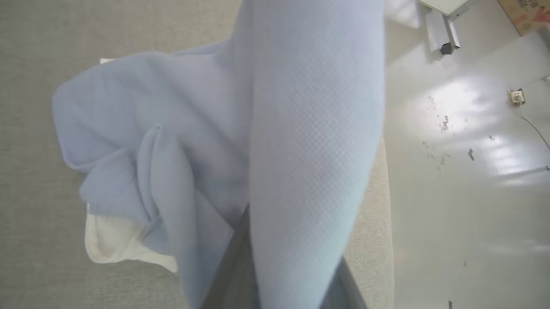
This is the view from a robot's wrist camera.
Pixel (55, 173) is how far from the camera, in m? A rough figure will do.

0.16

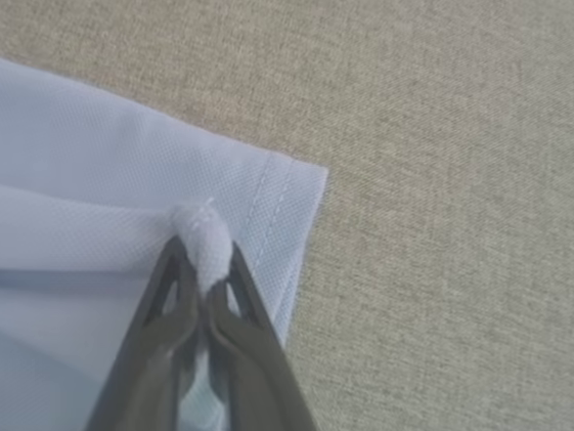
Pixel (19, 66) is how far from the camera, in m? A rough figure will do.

0.13

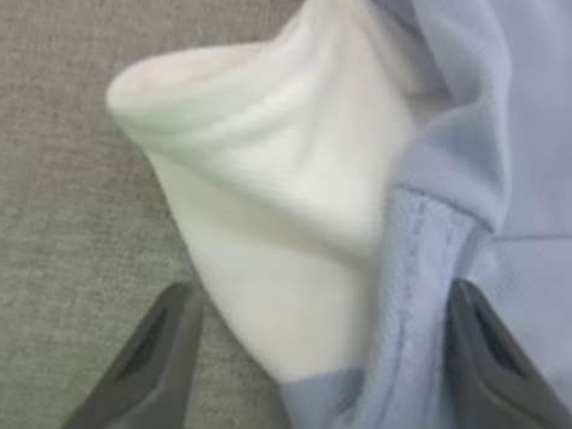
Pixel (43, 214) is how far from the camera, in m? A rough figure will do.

0.12

